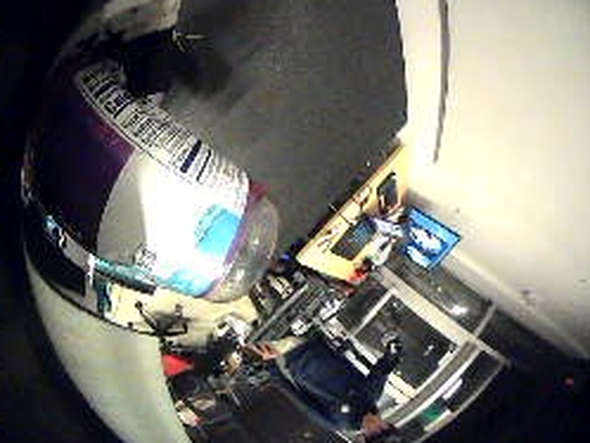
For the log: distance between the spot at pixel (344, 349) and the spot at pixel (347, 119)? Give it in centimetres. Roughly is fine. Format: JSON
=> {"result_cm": 146}
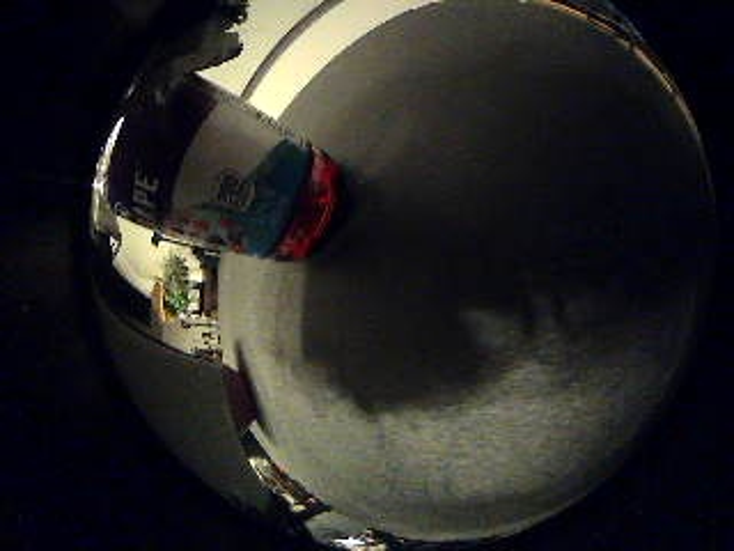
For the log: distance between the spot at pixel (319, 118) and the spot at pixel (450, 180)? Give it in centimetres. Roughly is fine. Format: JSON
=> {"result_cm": 18}
